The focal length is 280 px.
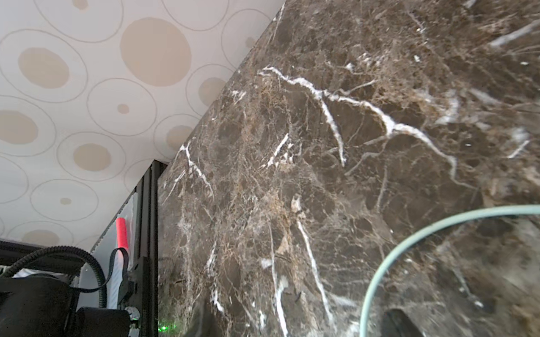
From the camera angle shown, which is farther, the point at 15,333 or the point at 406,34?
the point at 15,333

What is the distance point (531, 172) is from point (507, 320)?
7.0cm

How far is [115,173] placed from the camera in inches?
23.55

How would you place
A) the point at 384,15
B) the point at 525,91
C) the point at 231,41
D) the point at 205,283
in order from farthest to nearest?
the point at 231,41, the point at 205,283, the point at 384,15, the point at 525,91

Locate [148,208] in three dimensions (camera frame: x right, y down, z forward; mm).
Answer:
(-208, 64, 524)

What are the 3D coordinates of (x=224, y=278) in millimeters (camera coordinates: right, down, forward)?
(-43, 102, 292)

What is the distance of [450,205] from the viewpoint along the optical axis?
0.518 feet

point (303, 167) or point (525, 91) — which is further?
point (303, 167)

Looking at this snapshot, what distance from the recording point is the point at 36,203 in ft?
1.936

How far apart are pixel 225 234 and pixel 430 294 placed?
0.716 feet

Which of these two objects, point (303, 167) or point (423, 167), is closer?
point (423, 167)

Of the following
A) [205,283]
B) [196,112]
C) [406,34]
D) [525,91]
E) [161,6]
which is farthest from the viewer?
[196,112]

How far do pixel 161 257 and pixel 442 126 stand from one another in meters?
0.383

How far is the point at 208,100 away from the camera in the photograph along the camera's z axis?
56.2 cm

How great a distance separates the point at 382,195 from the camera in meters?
0.194

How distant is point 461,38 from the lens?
0.621 ft

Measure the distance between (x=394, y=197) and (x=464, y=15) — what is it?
138 millimetres

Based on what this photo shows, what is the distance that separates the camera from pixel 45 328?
0.949 feet

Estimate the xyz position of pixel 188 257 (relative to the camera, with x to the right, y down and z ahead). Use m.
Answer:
(-0.096, 0.101, 0.362)

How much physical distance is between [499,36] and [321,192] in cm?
16.1

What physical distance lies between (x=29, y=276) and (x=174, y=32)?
0.361m

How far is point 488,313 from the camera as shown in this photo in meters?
0.128

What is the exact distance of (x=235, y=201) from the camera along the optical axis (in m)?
0.332
